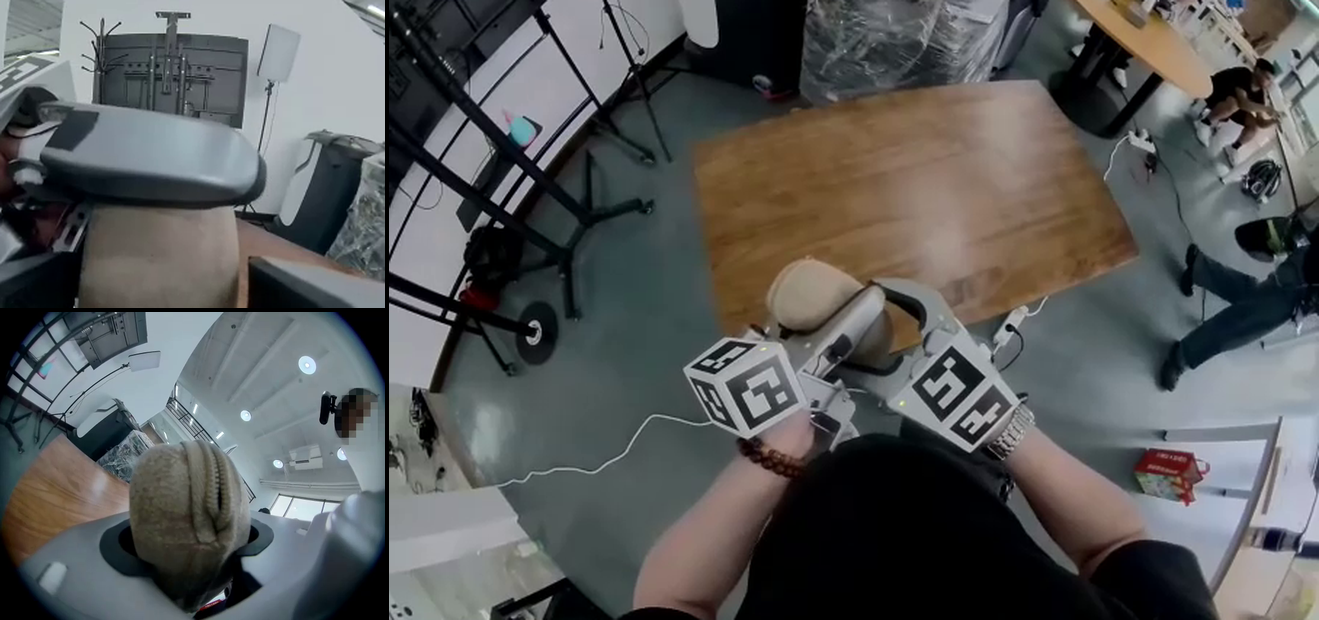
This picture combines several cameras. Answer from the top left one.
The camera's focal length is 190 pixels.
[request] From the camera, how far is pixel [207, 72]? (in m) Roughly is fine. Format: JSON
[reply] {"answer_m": 1.3}
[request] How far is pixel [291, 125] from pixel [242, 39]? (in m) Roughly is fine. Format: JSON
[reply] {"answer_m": 0.8}
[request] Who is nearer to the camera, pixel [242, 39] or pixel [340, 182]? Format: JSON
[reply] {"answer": "pixel [340, 182]"}
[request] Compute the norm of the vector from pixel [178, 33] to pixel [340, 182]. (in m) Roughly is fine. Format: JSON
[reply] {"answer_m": 1.6}
